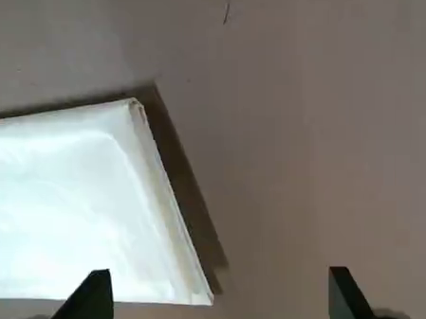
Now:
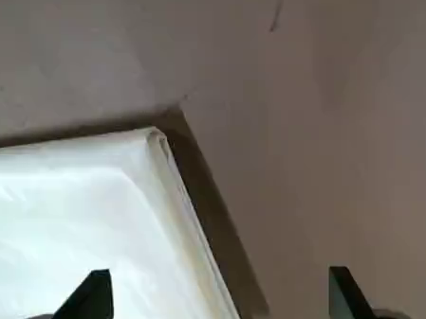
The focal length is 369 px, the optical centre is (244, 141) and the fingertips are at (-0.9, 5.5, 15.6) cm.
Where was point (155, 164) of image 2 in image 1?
[134, 128]
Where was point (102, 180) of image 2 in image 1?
[91, 144]
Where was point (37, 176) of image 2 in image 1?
[35, 142]
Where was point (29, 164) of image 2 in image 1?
[29, 131]
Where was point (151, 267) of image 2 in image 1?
[128, 223]
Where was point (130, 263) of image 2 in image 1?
[110, 221]
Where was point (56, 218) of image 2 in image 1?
[48, 181]
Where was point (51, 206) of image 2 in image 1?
[45, 170]
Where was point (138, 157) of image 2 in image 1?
[121, 123]
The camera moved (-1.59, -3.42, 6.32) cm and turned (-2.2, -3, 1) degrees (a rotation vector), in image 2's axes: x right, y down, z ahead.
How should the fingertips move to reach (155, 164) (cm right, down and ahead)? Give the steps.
Same point in image 1: (134, 128)
Lens distortion: small
Corrected for the turn = (134, 128) rotated by (2.2, 3, -1) degrees = (154, 116)
Shift in y = 116 − 164 = -48 px
Pixels from centre = 116 − 141 = -25 px
Depth = (focal length × move down − pixels from centre × move ahead) / shift = (369 × (-3.42) − (-25) × 6.32) / (-48) = (-1261.98 − (-158)) / (-48) = -1103.98 / (-48) = 23.0 cm
Right of the camera = (x − centre x) × depth / focal length = (155 − 244) × 23.0 / 369 = -5.5 cm
Down from the camera = (y − centre y) × depth / focal length = (164 − 141) × 23.0 / 369 = 1.4 cm
Offset = (right, down, depth) − fingertips = (-5.5, 1.4, 23.0) − (-0.9, 5.5, 15.6) = (-4.6, -4.1, 7.4) cm
Would closing now pinch that exact spot? no
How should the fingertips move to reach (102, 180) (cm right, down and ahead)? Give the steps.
Same point in image 1: (91, 144)
Lens distortion: small
Corrected for the turn = (91, 144) rotated by (2.2, 3, -1) degrees = (113, 132)
Shift in y = 132 − 180 = -48 px
Pixels from centre = 132 − 141 = -9 px
Depth = (focal length × move down − pixels from centre × move ahead) / shift = (369 × (-3.42) − (-9) × 6.32) / (-48) = (-1261.98 − (-56.88)) / (-48) = -1205.1 / (-48) = 25.1 cm
Right of the camera = (x − centre x) × depth / focal length = (102 − 244) × 25.1 / 369 = -9.7 cm
Down from the camera = (y − centre y) × depth / focal length = (180 − 141) × 25.1 / 369 = 2.7 cm
Offset = (right, down, depth) − fingertips = (-9.7, 2.7, 25.1) − (-0.9, 5.5, 15.6) = (-8.8, -2.8, 9.5) cm
Would closing now pinch that exact spot? no
